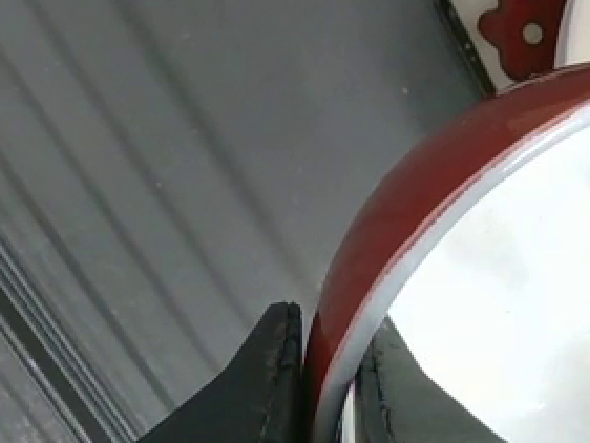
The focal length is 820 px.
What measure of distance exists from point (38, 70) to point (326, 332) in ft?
0.71

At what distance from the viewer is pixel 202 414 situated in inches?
3.69

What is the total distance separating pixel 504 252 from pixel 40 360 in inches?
7.88

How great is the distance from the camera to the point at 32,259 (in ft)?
0.99

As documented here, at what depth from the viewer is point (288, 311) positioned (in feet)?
0.46

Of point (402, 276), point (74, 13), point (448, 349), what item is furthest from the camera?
point (74, 13)

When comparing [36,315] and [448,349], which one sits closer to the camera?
[448,349]

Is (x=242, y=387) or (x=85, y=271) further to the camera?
(x=85, y=271)

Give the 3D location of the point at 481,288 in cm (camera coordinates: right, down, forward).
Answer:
(3.8, 1.4, 16.7)

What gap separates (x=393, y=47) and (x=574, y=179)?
0.481ft

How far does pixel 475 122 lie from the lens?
0.380 feet

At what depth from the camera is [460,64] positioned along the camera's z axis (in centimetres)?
30.0

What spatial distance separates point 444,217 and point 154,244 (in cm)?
21.5

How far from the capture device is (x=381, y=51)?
0.30 m

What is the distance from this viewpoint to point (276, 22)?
295 millimetres

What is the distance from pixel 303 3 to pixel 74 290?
134mm

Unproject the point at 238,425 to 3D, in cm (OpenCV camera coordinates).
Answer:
(-0.6, 2.2, 9.0)

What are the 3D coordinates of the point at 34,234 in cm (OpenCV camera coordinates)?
(-9.4, 0.5, 30.0)

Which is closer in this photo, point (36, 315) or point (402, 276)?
point (402, 276)

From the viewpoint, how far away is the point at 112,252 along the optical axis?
0.30 metres

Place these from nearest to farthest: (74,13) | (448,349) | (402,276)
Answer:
(402,276)
(448,349)
(74,13)

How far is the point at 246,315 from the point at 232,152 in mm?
61

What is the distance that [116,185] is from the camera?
0.30 m
